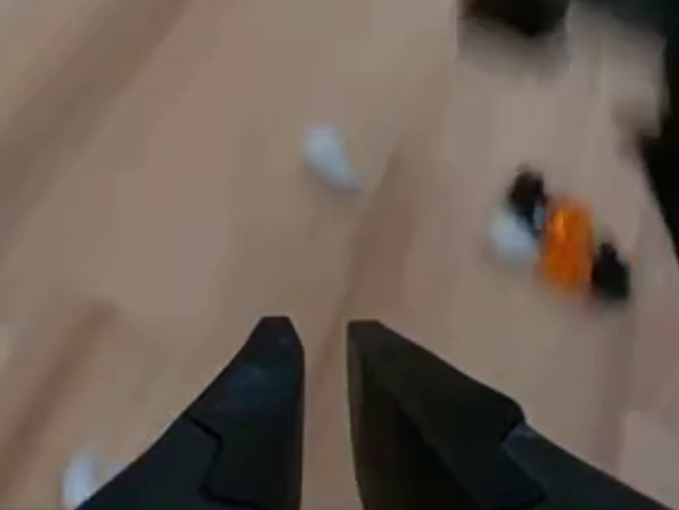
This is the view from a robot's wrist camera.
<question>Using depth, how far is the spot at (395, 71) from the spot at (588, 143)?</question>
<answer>~4.5 in.</answer>
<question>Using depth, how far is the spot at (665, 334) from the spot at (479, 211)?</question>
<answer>~4.3 in.</answer>
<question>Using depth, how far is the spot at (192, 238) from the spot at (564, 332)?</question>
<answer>~6.7 in.</answer>
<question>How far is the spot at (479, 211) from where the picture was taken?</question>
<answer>~14.1 in.</answer>
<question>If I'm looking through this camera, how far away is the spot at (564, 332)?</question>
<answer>~13.9 in.</answer>
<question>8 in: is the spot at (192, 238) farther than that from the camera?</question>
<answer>Yes.</answer>
